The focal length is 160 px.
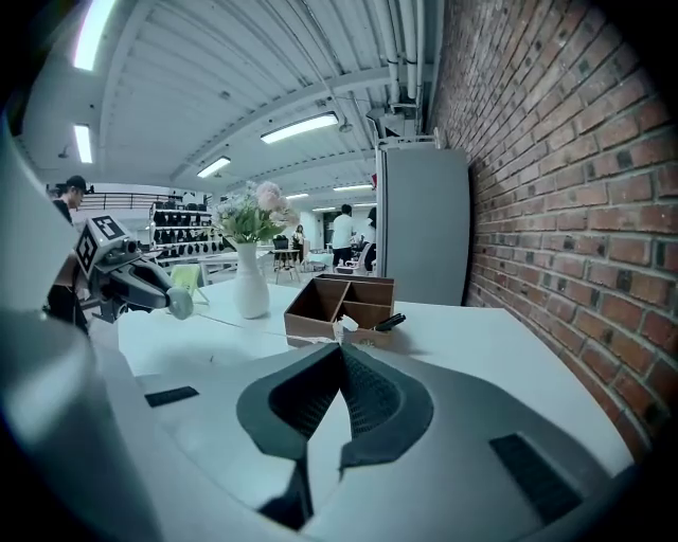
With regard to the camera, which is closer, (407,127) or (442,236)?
(442,236)

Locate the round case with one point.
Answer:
(181,305)

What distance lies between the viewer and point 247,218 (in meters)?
0.361

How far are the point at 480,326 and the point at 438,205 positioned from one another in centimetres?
71.9

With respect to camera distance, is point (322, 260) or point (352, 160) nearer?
point (322, 260)

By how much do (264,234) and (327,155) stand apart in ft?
12.664

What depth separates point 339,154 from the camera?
128.49 inches

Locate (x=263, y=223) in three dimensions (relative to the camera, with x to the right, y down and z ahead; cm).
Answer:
(-19.2, -10.4, 36.8)

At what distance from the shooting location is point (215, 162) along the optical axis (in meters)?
2.401

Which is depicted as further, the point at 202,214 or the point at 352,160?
the point at 202,214

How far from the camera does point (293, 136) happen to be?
2485 millimetres

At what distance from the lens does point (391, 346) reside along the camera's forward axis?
0.958 feet

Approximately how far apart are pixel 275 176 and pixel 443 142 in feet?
13.466

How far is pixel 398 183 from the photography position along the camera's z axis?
848mm

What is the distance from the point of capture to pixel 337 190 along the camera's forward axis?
412.7cm

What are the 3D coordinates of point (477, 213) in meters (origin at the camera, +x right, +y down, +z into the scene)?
(0.813, -0.315, 0.767)

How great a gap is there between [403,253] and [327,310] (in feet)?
2.282

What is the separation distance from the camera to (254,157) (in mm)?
3046
